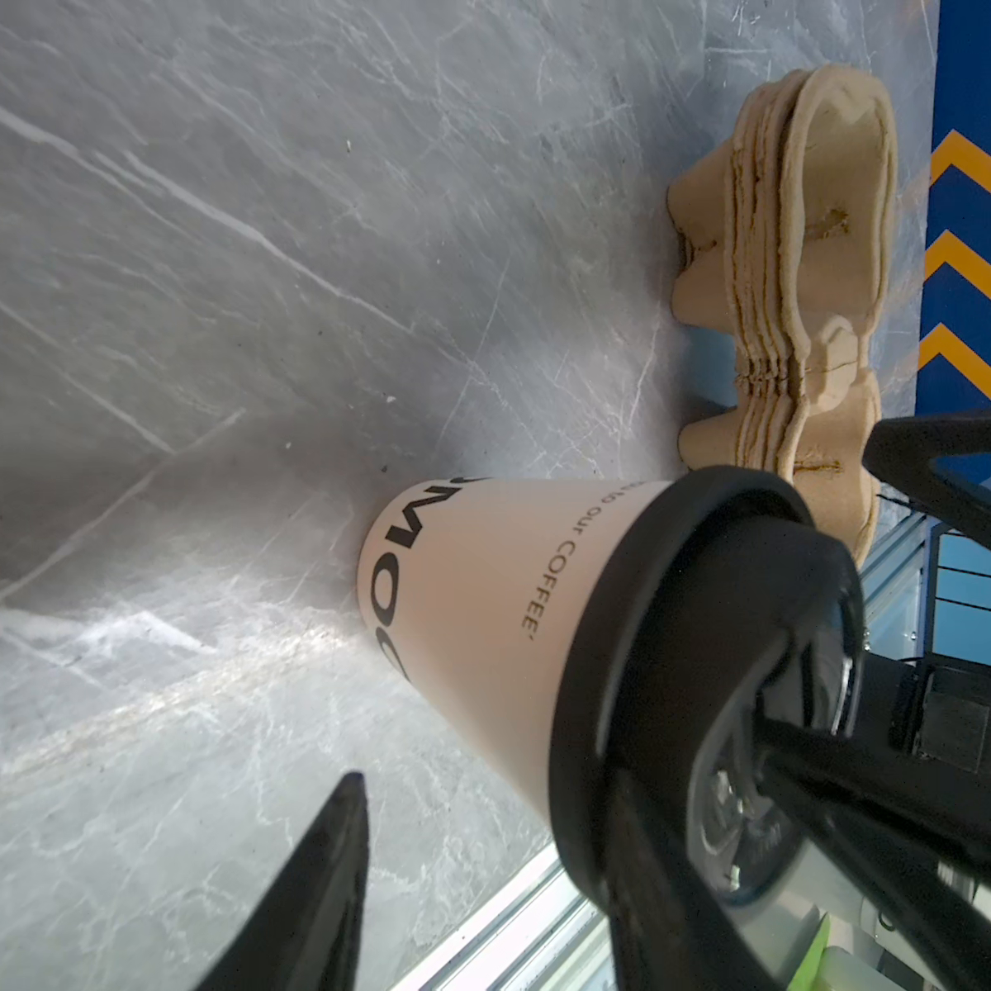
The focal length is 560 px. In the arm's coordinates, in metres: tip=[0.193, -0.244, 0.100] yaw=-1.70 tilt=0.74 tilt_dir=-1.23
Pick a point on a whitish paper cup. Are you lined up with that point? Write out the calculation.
Whitish paper cup: at (486, 618)
Going straight down, the gripper lands at: (293, 626)
Offset right in the picture ≈ 0.015 m
Offset up in the picture ≈ 0.021 m
Picture right, in the arm's axes = (cos(yaw), sin(yaw)) = (cos(-1.70), sin(-1.70)) = (-0.129, -0.992)
Picture up, in the arm's axes = (-sin(yaw), cos(yaw)) = (0.992, -0.129)
Move = offset right * picture right + offset up * picture up = 0.015 * (-0.129, -0.992) + 0.021 * (0.992, -0.129) = (0.019, -0.018) m
New position = tip + move = (0.193, -0.244) + (0.019, -0.018) = (0.212, -0.262) m
Distance to move = sqrt(0.019^2 + (-0.018)^2) = 0.026 m
Lined up (within 0.02 m)? 0.026 >= 0.02, so no
